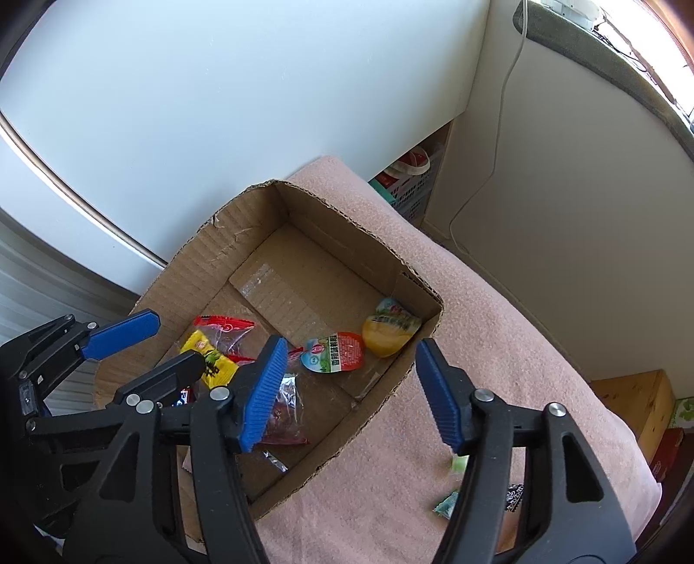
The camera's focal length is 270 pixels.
Tell me the distance from the camera to the spot at x=201, y=139.
6.6in
Say how far the spot at x=201, y=139 is from the spot at x=299, y=362.
7.4in
What's the depth to the spot at x=349, y=250?
7.6in
The spot at x=328, y=84 vs the spot at x=155, y=206: is the first one nearer the camera?
nope
Say the depth of the spot at x=299, y=362.
7.4in
Depth reading at the spot at x=557, y=162?
14.6in
Work out how far the spot at x=505, y=270 is from the spot at x=328, y=84.
28.8in
Depth to the spot at x=505, y=270, please.
28.3in
